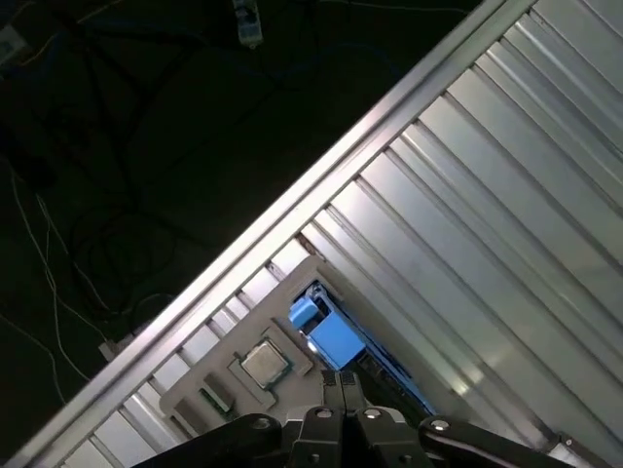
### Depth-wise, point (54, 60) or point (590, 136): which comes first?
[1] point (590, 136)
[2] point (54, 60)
[1] point (590, 136)

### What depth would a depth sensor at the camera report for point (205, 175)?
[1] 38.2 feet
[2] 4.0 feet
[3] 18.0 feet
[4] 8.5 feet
[2] 4.0 feet

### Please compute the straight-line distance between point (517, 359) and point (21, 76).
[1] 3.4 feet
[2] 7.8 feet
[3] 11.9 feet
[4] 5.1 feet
[4] 5.1 feet

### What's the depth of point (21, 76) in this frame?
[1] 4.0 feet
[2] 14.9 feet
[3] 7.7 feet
[1] 4.0 feet

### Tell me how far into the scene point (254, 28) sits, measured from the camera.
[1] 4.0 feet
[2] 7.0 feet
[1] 4.0 feet

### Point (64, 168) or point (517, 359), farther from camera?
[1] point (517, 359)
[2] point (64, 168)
[2] point (64, 168)

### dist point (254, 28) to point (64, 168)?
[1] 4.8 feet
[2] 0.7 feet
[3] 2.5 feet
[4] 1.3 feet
[3] 2.5 feet

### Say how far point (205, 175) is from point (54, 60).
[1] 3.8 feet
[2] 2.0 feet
[2] 2.0 feet

